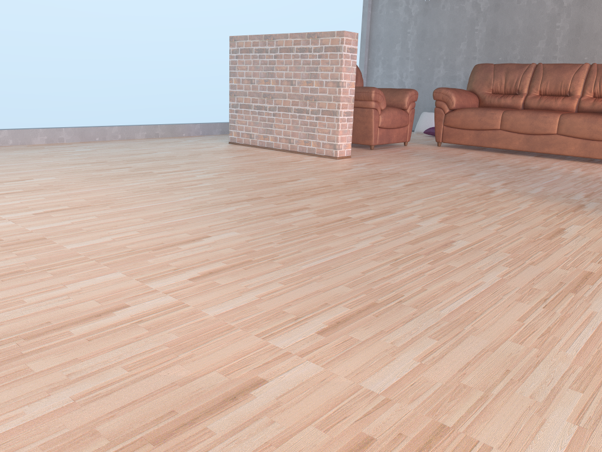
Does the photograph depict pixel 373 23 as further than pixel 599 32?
Yes

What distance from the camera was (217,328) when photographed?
1.32 meters

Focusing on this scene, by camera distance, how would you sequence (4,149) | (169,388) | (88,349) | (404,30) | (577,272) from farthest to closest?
(404,30), (4,149), (577,272), (88,349), (169,388)

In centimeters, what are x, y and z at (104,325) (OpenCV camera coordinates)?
(-49, 25, 131)

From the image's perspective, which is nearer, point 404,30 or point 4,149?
point 4,149

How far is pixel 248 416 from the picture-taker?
0.97 m

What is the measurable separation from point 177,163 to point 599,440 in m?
3.48

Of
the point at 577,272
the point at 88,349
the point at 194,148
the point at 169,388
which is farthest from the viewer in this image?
the point at 194,148

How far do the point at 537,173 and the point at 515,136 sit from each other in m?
1.32

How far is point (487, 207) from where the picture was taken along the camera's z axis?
285cm

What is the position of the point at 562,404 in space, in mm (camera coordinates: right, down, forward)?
(525, 358, 1047)

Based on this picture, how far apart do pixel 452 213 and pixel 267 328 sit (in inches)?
64.6

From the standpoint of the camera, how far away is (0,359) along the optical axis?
44.5 inches

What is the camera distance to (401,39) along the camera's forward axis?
791 cm

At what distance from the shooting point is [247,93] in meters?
5.13

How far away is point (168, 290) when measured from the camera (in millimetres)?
1543

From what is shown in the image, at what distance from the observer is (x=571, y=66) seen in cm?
566

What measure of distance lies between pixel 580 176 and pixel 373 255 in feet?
9.63

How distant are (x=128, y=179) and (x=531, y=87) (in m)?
4.66

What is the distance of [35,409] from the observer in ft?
3.17

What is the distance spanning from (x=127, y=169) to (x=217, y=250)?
1946 mm

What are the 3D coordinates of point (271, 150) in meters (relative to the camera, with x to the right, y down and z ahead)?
(-0.28, -0.71, 4.96)

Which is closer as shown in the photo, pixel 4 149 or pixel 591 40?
pixel 4 149
